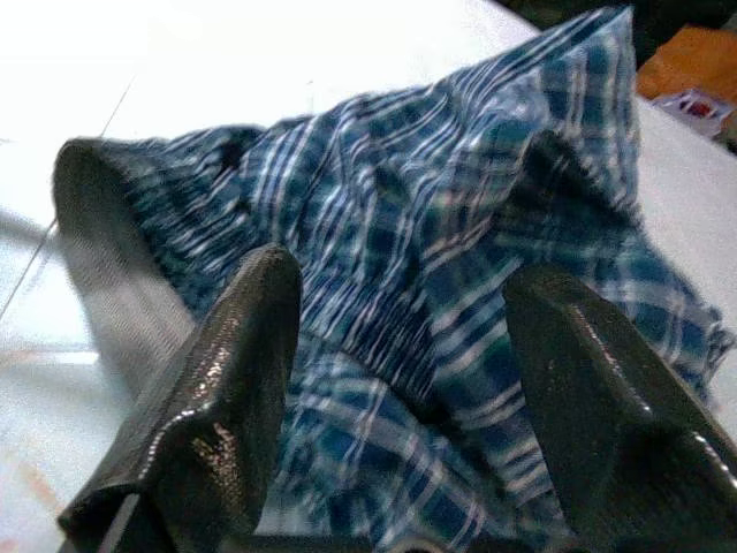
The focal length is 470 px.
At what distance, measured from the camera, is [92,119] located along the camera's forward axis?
0.786 feet

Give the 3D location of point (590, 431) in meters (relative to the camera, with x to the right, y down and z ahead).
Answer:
(0.032, 0.023, 0.068)

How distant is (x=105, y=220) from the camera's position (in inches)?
6.74

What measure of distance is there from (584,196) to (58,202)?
0.18 metres

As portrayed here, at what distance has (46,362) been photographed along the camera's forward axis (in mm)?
152

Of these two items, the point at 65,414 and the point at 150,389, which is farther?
the point at 65,414

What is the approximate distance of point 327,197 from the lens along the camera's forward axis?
183 mm

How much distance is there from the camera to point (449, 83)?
0.20 m

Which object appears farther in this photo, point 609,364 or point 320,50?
point 320,50

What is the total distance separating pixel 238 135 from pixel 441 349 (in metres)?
0.14

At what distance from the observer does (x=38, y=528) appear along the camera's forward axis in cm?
12.6

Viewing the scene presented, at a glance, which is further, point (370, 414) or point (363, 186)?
point (363, 186)

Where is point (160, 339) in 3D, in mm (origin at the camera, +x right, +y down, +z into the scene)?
(-70, 22, 157)

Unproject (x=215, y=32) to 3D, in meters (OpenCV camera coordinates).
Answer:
(-0.115, -0.181, 0.351)

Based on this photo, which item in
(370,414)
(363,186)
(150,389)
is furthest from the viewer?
(363,186)

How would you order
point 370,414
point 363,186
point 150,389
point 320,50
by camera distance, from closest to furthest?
1. point 150,389
2. point 370,414
3. point 363,186
4. point 320,50

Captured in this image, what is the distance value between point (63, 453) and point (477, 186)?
0.15 m

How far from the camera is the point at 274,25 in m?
0.40

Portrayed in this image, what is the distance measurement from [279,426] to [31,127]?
0.725 ft

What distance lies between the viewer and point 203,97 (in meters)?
0.29

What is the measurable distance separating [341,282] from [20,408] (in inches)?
4.13

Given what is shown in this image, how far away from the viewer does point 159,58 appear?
0.988 feet

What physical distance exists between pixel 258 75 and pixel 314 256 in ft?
0.71
